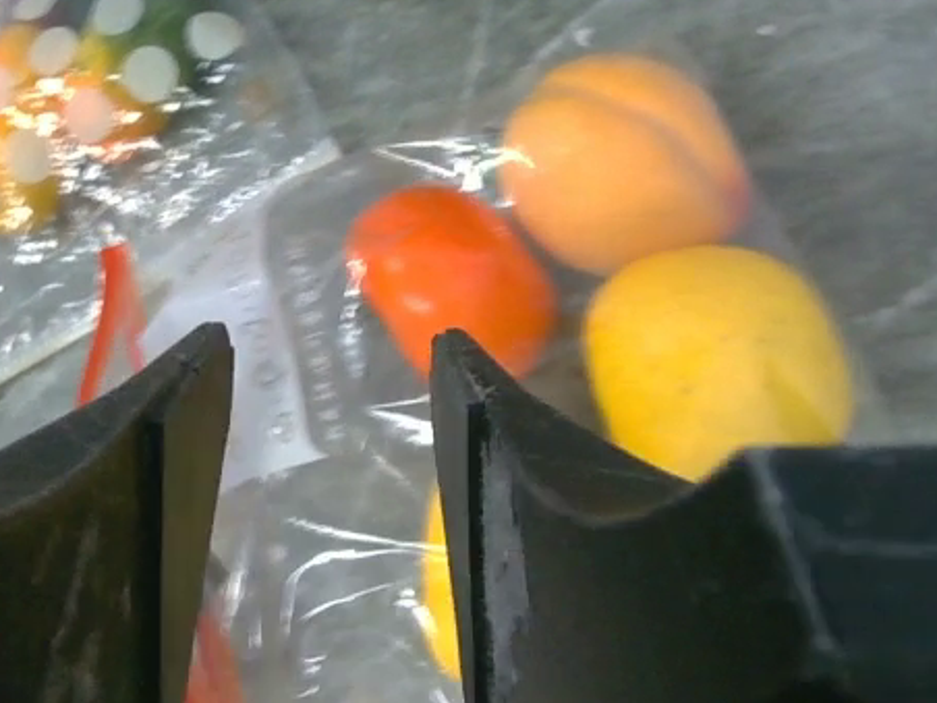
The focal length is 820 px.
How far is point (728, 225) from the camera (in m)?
0.266
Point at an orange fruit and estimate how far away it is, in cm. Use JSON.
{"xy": [620, 169], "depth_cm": 26.6}
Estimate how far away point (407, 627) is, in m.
0.313
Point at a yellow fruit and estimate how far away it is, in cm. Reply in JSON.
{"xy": [716, 355], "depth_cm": 22.5}
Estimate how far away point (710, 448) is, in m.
0.217
